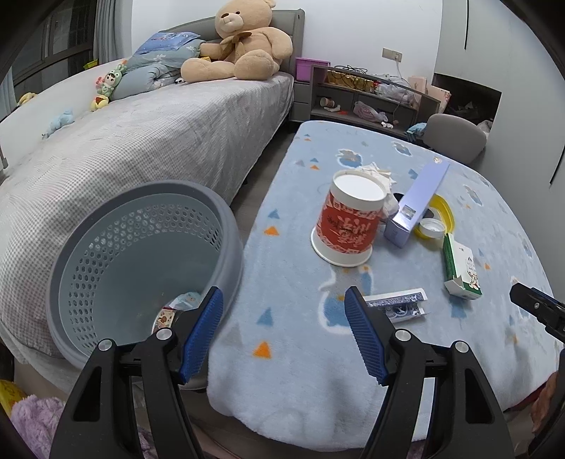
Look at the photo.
lens-to-spot at pixel [373, 189] distance: 18.4 cm.
the spot at pixel [362, 149] distance from lens: 43.8 cm.
the spot at pixel [275, 269] camera depth: 21.5 cm.
the spot at pixel [344, 334] vs the spot at pixel [360, 328] nearer camera: The spot at pixel [360, 328].
estimated depth of the spot at pixel [426, 154]: 50.1 cm.
